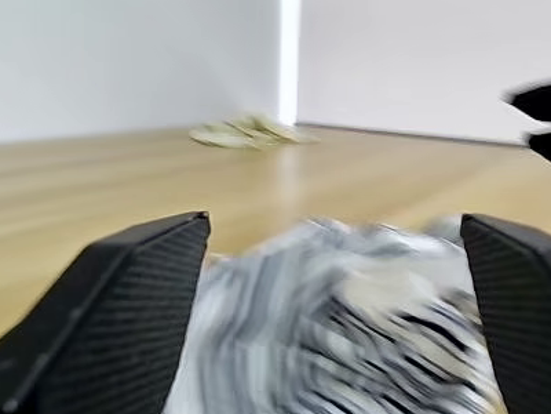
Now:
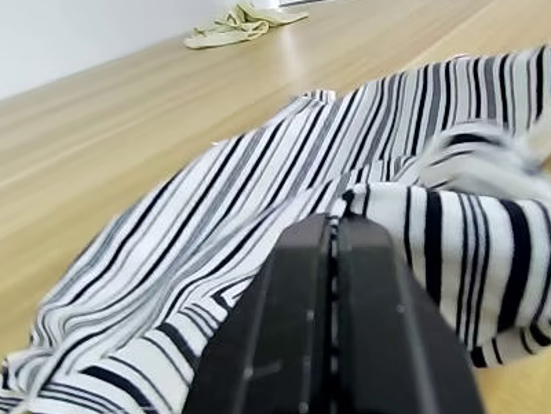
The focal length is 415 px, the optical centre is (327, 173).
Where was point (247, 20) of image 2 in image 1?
[258, 129]
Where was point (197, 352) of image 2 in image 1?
out of view
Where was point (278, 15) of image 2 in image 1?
[291, 133]
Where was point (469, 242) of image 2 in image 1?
moved
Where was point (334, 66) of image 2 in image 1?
[332, 200]
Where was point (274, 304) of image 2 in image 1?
on the gripper
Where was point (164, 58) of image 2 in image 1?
[167, 144]
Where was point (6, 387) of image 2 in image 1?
out of view
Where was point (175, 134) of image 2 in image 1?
hidden
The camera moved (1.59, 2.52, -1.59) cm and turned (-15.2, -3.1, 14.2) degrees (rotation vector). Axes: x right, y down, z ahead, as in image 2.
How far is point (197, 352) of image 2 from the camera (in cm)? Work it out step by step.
In image 1: out of view, so can't triangulate
Estimated depth ≈ 12.7 cm
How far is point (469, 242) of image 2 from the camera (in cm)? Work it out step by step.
In image 1: it moved, so can't triangulate
Estimated depth ≈ 9.5 cm
